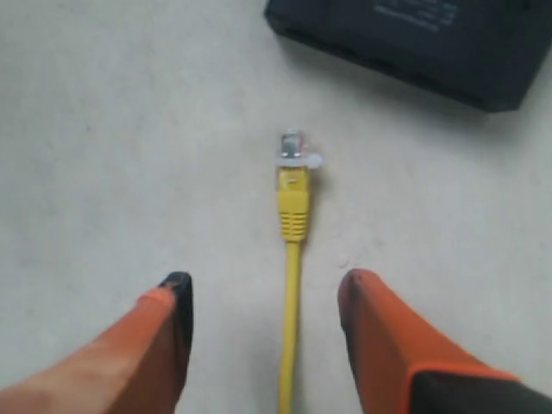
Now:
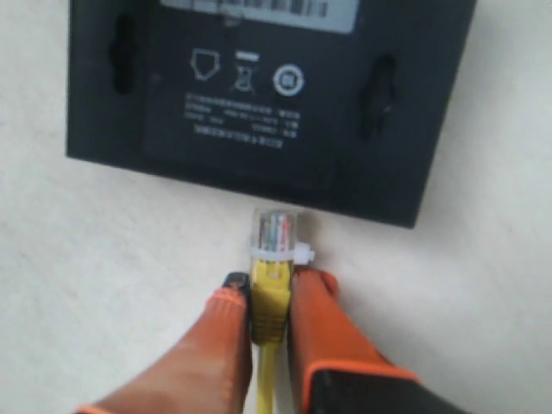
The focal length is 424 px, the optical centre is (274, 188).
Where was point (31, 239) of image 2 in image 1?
[189, 66]
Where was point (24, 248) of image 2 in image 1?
[179, 71]
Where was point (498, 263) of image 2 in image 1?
[540, 202]
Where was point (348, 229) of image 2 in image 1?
[442, 142]
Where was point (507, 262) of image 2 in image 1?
[547, 204]
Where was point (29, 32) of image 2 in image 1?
out of view
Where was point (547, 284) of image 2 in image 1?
out of view
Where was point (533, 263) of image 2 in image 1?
out of view
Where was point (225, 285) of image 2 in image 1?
on the gripper
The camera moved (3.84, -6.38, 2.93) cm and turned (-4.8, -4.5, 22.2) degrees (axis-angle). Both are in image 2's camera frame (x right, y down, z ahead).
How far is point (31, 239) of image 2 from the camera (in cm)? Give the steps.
Match in image 1: (189, 66)
Lens distortion: small
With the camera's turn undone = (189, 66) rotated by (4.8, 4.5, -22.2) degrees = (174, 65)
Shift in y = 65 - 239 = -174 px
Pixels from centre = 65 - 188 = -123 px
Depth = (focal length * move down - pixels from centre * move ahead) / shift = (424 * (-6.38) - (-123) * 2.93) / (-174) = (-2705.12 - (-360.39)) / (-174) = -2344.73 / (-174) = 13.5 cm
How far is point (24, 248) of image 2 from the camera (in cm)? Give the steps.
Match in image 1: (179, 71)
Lens distortion: small
With the camera's turn undone = (179, 71) rotated by (4.8, 4.5, -22.2) degrees = (167, 74)
Shift in y = 74 - 248 = -174 px
Pixels from centre = 74 - 188 = -114 px
Depth = (focal length * move down - pixels from centre * move ahead) / shift = (424 * (-6.38) - (-114) * 2.93) / (-174) = (-2705.12 - (-334.02)) / (-174) = -2371.1 / (-174) = 13.6 cm
